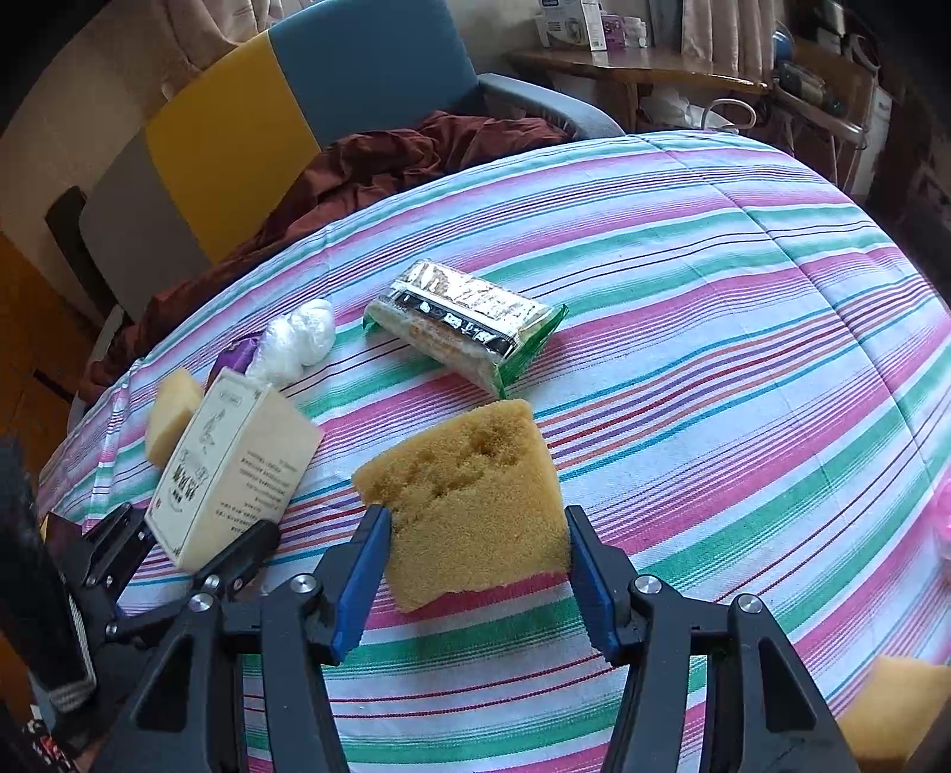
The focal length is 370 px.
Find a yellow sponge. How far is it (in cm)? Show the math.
Pixel: (476, 494)
Edge pixels: (436, 424), (492, 588)
Span in the image = sqrt((492 - 436)^2 + (588 - 424)^2) = 173 px
Real span ≈ 5.6 cm
Depth = focal length * real span / span in the image = 370 * 5.6 / 173 = 12.0 cm
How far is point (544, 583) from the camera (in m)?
0.125
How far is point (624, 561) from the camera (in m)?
0.084
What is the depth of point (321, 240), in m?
0.289
